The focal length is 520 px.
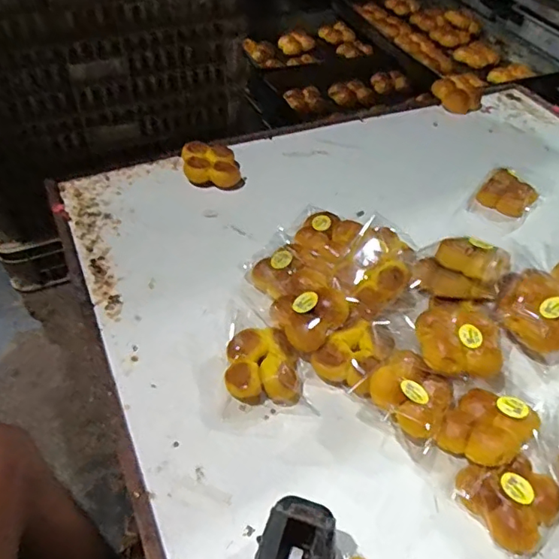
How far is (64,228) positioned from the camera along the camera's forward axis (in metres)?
0.930

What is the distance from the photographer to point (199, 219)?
97.3 centimetres

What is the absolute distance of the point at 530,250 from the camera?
91.0 centimetres

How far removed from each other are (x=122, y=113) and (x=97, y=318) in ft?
1.484

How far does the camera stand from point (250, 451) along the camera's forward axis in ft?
2.218

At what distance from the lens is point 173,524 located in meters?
0.613

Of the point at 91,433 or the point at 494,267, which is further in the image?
the point at 91,433

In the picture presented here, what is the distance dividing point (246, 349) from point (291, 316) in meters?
0.083

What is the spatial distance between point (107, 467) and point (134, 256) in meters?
0.384

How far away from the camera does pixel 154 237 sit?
0.934 m

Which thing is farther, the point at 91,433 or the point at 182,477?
the point at 91,433

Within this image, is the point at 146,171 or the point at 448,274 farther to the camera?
the point at 146,171

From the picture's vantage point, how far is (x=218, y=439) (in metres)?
0.686

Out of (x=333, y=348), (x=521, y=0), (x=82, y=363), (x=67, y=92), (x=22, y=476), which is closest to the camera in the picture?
(x=22, y=476)

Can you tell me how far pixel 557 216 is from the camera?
0.999 m

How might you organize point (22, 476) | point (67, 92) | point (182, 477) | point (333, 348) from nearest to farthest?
point (22, 476), point (182, 477), point (333, 348), point (67, 92)

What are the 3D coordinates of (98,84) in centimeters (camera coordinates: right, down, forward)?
(-34.0, -36.3, 97.7)

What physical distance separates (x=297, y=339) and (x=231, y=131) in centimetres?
61.1

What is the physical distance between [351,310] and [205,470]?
0.306 metres

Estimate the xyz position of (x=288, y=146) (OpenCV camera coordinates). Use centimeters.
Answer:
(1.9, -28.8, 113.5)

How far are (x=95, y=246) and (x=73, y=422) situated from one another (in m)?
0.341

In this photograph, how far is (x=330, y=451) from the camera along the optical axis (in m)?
0.673

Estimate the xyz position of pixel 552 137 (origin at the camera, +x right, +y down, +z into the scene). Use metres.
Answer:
(0.662, -0.342, 1.264)
